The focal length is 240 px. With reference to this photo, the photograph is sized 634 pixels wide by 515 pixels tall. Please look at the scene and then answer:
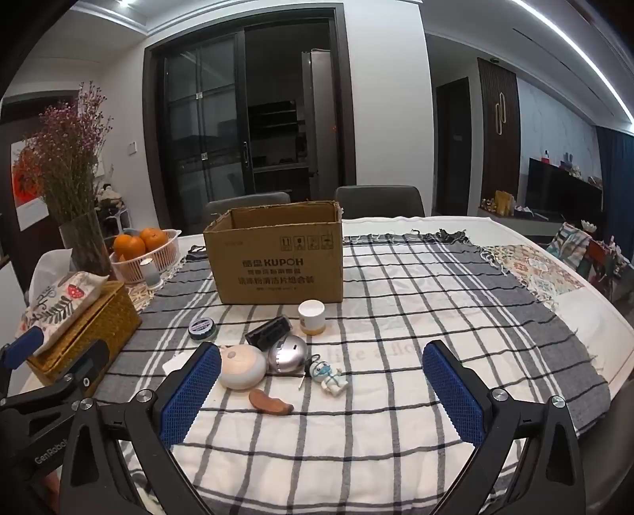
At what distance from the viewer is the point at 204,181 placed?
1631 millimetres

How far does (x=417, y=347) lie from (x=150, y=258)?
614mm

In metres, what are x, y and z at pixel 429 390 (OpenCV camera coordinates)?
(0.135, 0.146, 0.256)

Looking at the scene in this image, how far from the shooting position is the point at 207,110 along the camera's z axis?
4.451ft

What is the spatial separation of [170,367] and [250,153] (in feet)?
5.376

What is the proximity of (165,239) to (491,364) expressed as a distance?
2.563 feet

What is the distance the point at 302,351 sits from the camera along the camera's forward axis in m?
0.306

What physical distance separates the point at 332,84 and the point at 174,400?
1.998 meters

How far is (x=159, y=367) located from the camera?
0.301 meters

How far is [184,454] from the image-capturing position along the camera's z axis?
7.27 inches

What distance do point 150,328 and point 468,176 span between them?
341.7 cm

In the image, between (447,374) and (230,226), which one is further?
(230,226)

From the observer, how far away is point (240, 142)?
150.0 centimetres

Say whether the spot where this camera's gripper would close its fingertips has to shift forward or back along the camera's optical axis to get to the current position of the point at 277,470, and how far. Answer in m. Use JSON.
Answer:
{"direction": "forward", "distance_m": 0.054}

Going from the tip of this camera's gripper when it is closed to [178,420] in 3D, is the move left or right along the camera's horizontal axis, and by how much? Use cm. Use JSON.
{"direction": "left", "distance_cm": 5.0}

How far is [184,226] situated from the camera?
5.888 feet

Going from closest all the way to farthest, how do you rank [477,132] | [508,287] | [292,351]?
[292,351] < [508,287] < [477,132]

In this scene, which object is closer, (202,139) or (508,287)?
(508,287)

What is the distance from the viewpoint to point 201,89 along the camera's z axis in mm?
1267

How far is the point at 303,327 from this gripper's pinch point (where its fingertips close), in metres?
0.240

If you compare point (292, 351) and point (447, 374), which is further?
point (292, 351)

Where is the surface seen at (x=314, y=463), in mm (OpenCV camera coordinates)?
(-6, 191, 190)

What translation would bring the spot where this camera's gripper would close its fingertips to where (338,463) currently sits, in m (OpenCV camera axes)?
(0.016, 0.154, 0.060)

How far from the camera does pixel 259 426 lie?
0.231 metres

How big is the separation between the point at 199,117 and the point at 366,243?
1.643 m

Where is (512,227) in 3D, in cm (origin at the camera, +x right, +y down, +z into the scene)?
(217.7, -51.7, 210.2)

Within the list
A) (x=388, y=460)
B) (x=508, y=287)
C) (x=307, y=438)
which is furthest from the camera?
(x=508, y=287)
